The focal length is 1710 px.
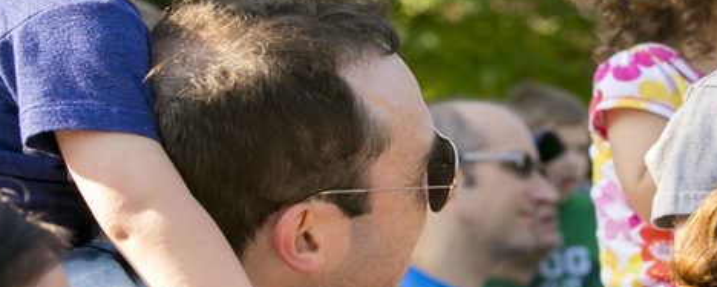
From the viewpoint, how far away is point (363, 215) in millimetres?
2823

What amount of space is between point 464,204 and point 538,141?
95cm

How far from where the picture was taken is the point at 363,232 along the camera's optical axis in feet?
9.29

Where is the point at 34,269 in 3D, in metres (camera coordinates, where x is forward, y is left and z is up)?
(2.30, 0.43, -0.17)

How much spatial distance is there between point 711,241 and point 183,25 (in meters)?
0.97

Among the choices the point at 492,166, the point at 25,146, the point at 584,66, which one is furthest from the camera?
the point at 584,66

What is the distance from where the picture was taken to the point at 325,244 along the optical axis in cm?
282

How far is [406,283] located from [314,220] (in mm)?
2833

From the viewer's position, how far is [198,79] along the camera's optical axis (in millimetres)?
2669

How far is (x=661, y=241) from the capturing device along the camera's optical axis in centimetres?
381

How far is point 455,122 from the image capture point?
21.8ft

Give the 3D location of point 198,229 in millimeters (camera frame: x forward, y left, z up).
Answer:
(2544, 236, -127)

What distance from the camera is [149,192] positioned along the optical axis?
2.54 meters

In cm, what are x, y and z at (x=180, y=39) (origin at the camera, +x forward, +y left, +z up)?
(278, 29, 17)

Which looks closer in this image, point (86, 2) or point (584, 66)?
point (86, 2)

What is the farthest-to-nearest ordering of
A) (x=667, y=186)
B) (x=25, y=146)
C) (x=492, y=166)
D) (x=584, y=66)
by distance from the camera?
(x=584, y=66)
(x=492, y=166)
(x=667, y=186)
(x=25, y=146)

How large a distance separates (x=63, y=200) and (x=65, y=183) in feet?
0.11

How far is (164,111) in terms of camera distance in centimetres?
266

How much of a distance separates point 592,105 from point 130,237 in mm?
1666

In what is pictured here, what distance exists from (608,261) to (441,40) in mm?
25466

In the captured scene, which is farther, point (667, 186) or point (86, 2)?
point (667, 186)

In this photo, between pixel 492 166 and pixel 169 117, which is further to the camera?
pixel 492 166

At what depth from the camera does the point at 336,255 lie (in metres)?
2.83
